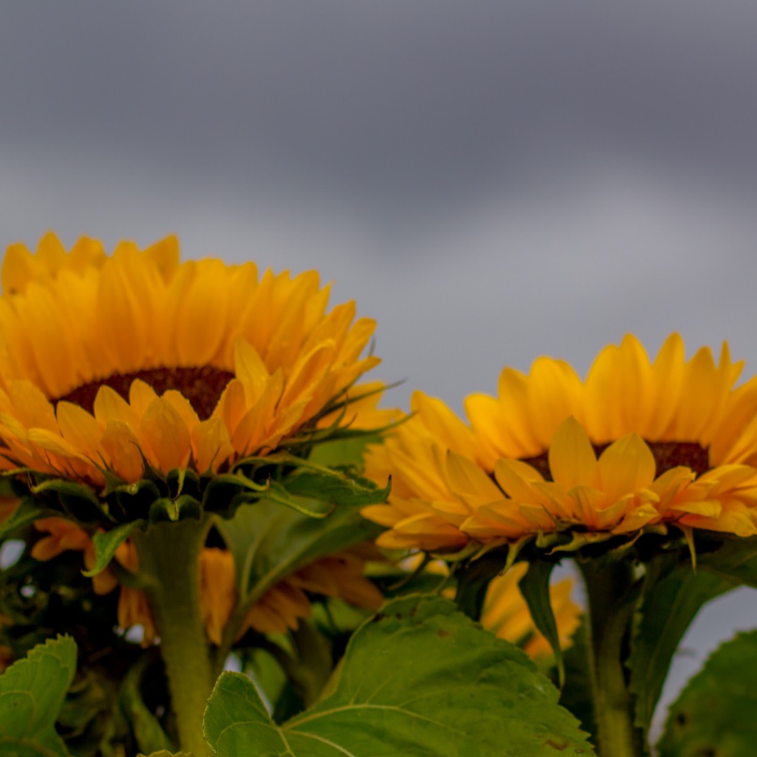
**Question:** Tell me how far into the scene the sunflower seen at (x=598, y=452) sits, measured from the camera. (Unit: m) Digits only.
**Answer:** 0.709

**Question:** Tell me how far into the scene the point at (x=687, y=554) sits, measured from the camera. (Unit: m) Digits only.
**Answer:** 0.666

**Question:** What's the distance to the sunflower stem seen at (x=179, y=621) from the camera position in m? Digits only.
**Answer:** 0.683

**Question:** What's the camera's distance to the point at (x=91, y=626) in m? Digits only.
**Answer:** 0.728

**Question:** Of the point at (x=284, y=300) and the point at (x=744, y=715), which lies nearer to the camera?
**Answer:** point at (x=284, y=300)

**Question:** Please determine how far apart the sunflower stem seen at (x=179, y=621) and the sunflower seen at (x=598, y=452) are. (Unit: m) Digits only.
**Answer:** 0.159

